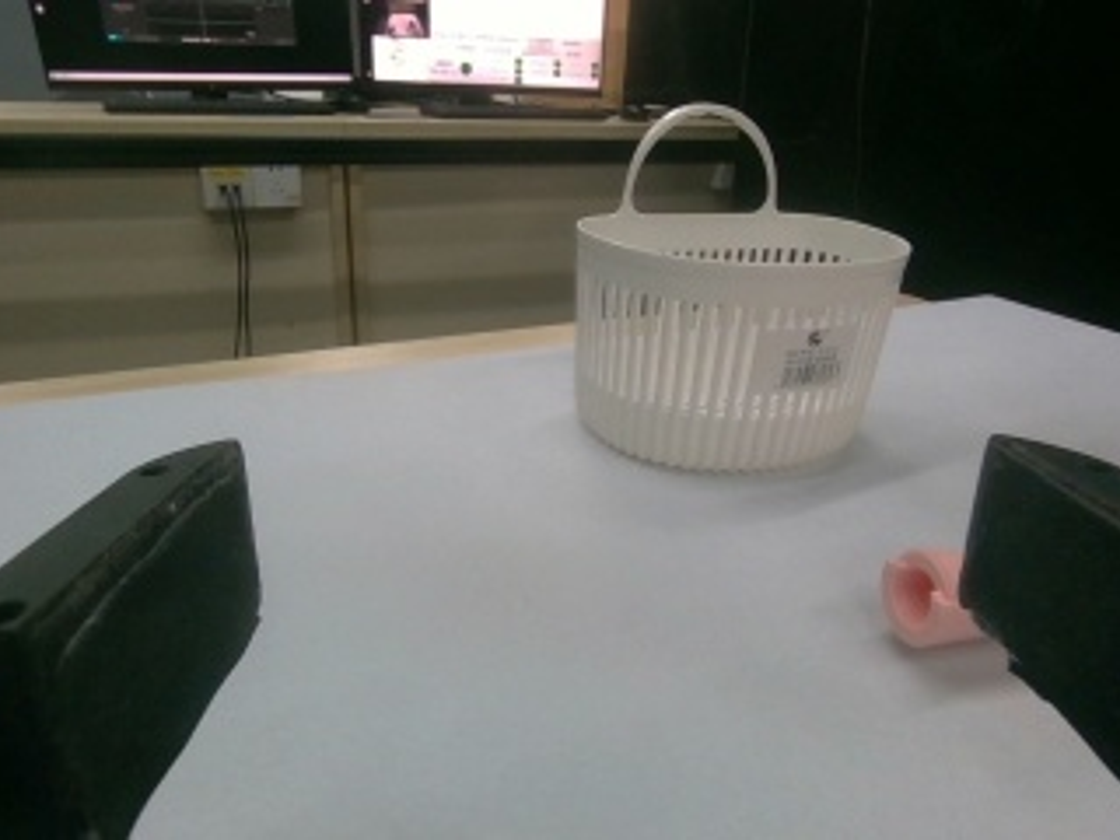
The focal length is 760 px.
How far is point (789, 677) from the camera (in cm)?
23.6
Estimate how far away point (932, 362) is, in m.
0.51
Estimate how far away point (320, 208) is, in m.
1.44
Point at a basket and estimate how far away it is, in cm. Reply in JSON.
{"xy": [736, 302], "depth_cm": 31.0}
